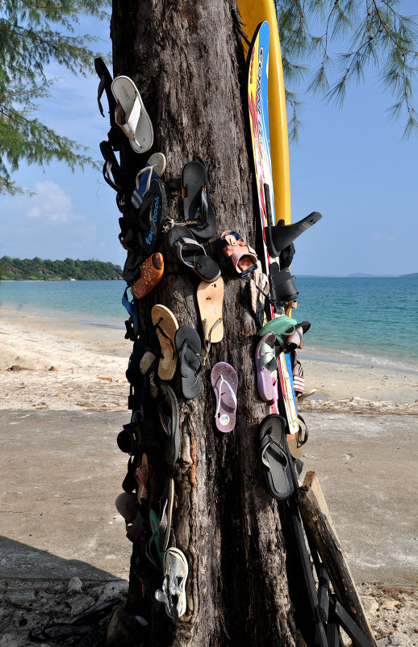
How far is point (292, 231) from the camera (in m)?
1.55
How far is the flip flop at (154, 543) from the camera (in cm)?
146.5
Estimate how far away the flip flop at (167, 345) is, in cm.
140.0
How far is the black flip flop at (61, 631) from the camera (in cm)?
169.2
